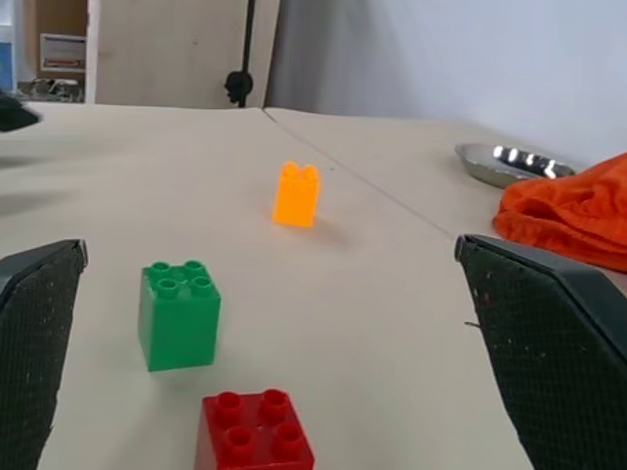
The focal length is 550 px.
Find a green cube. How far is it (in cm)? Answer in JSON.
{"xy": [179, 314], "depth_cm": 24.5}
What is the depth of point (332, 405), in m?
0.25
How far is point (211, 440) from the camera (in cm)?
17.2
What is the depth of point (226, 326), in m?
0.29
